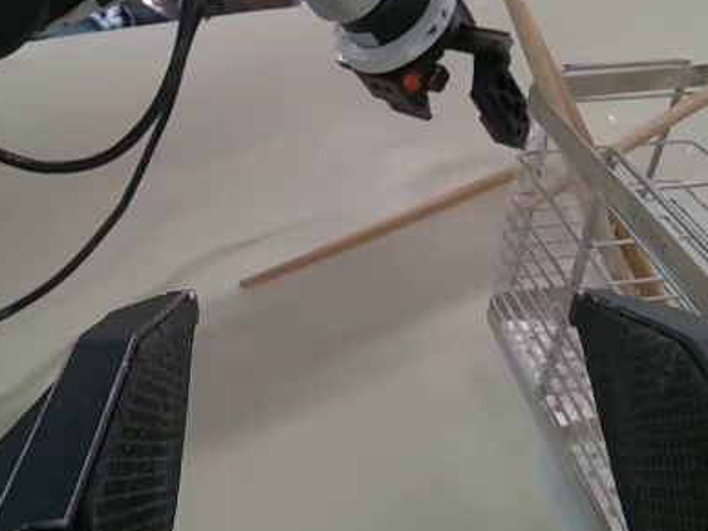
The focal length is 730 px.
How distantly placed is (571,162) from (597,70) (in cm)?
5.0

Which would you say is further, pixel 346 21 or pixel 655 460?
pixel 346 21

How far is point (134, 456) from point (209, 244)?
0.365 meters

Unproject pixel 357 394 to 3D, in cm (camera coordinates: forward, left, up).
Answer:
(34.6, -0.1, -6.1)

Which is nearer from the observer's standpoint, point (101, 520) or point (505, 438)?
point (101, 520)

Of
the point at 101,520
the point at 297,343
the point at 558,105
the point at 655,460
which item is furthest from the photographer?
the point at 297,343

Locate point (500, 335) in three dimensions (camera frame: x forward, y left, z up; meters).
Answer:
(0.379, -0.074, -0.036)

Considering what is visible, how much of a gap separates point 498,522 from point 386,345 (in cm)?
10.6

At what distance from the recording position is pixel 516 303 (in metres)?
0.372

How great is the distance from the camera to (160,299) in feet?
0.307

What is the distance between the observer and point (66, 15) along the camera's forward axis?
10.47 inches

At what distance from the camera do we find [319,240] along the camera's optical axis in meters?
0.436

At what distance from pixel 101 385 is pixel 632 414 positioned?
61 mm

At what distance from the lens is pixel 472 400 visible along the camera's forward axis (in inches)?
13.73

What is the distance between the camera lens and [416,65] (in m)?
0.384

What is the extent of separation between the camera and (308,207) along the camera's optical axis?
1.509 ft

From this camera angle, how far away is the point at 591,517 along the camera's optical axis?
0.306 meters

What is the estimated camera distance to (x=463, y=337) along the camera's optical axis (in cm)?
38.1

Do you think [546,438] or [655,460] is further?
[546,438]

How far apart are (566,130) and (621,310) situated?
0.617ft

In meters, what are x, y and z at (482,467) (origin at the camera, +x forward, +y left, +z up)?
(0.319, -0.055, -0.088)

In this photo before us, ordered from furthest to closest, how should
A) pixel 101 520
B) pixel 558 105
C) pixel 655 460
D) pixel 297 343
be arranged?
1. pixel 297 343
2. pixel 558 105
3. pixel 655 460
4. pixel 101 520
